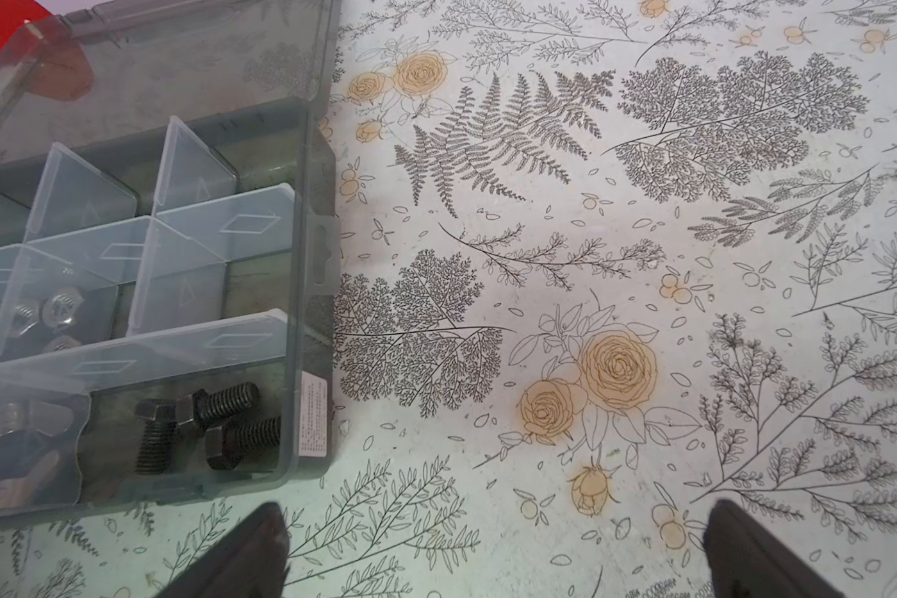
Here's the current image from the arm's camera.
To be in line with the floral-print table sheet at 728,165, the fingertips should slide 140 mm right.
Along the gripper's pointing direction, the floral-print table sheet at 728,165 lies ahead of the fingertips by 194 mm.
